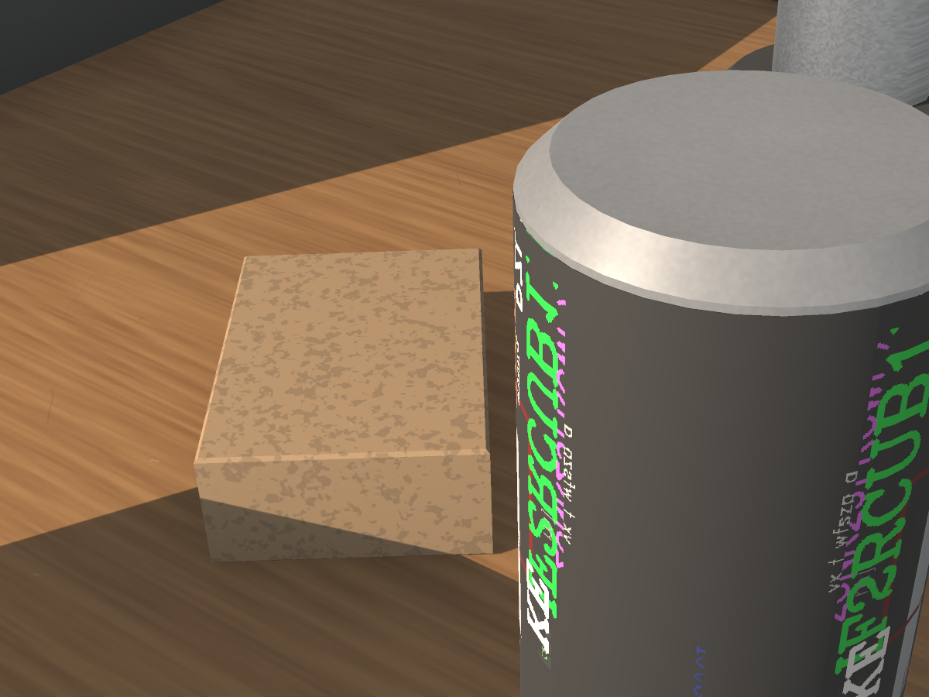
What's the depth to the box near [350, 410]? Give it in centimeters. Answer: Looks like 29.5 centimetres.
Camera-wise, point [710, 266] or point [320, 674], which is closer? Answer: Should be point [710, 266].
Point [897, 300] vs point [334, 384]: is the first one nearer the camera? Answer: yes
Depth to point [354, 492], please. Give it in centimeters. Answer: It's about 28.7 centimetres away.
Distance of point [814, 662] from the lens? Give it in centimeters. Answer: Somewhere near 16.1 centimetres.
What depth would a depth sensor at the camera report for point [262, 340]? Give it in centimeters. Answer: Approximately 31.8 centimetres.
